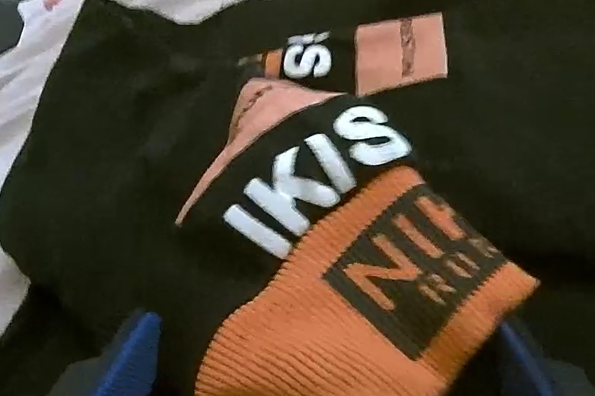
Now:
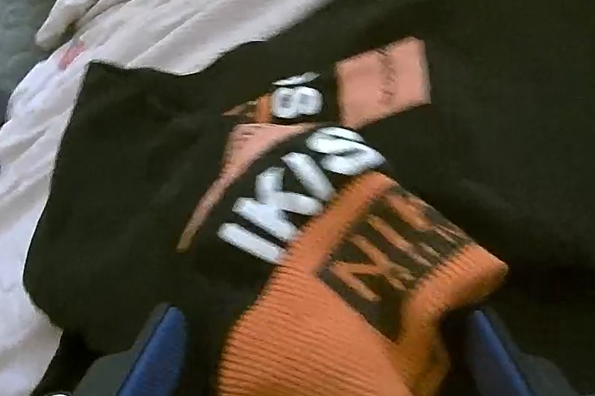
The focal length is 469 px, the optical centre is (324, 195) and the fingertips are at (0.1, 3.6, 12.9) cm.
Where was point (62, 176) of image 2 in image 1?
[44, 115]
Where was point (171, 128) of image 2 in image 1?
[170, 70]
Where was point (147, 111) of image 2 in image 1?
[145, 51]
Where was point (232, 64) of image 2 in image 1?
[236, 18]
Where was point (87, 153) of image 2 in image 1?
[73, 93]
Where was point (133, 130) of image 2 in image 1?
[127, 71]
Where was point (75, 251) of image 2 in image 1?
[51, 199]
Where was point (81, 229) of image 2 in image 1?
[60, 174]
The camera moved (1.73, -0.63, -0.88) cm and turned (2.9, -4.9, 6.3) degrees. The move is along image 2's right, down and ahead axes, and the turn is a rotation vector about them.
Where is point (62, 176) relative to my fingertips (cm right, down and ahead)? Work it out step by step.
Same point in image 1: (44, 115)
Lens distortion: too large to triangulate
Depth by eye ≈ 23.7 cm
Right of the camera ≈ -14.9 cm
Down from the camera ≈ -1.1 cm
Offset = (right, down, depth) − fingertips = (-14.9, -1.1, 23.7) − (0.1, 3.6, 12.9) = (-15.0, -4.7, 10.8) cm
Between the fingers? no
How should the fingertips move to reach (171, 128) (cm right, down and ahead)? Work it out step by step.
Same point in image 1: (170, 70)
Lens distortion: too large to triangulate
Depth by eye ≈ 24.1 cm
Right of the camera ≈ -8.2 cm
Down from the camera ≈ -3.7 cm
Offset = (right, down, depth) − fingertips = (-8.2, -3.7, 24.1) − (0.1, 3.6, 12.9) = (-8.3, -7.3, 11.2) cm
Between the fingers? no
